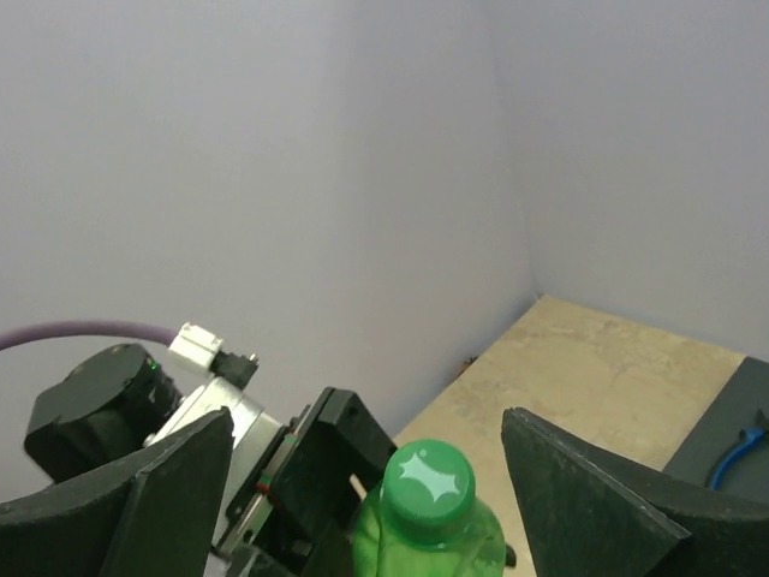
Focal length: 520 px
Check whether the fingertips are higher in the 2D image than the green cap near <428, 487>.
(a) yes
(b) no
a
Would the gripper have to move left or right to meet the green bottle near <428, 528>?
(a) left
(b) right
b
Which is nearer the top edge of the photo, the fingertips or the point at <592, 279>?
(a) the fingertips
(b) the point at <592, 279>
b
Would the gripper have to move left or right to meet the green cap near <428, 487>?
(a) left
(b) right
b
